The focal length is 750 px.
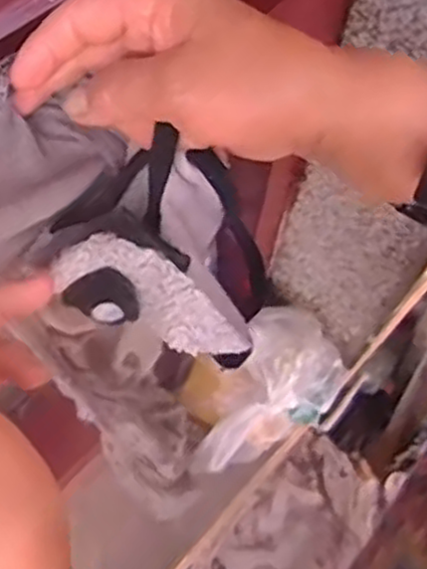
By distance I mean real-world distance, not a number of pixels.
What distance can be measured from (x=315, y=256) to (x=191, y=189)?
42.4 cm

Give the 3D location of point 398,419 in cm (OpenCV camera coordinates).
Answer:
(33.7, 23.6, 147.0)

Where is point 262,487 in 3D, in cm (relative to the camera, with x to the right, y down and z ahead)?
(6.6, 27.5, 113.0)

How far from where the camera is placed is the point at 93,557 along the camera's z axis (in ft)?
2.600

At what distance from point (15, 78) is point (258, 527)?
3.160 feet

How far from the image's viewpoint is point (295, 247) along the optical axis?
768 mm

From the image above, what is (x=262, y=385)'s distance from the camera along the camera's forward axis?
791mm

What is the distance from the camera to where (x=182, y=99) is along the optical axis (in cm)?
27.1

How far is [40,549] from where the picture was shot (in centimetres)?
23.9

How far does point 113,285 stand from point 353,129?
0.408 feet

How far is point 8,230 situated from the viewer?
0.975ft

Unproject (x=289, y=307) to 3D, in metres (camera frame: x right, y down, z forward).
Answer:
(0.083, 0.022, 0.859)

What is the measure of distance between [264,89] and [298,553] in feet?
3.328

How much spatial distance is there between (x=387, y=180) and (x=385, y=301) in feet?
1.379

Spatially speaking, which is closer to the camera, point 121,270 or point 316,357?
point 121,270

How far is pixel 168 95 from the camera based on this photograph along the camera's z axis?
270 mm

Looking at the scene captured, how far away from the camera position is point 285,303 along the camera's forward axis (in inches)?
34.42

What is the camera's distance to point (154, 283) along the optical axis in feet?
1.054

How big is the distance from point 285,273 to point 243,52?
0.565m
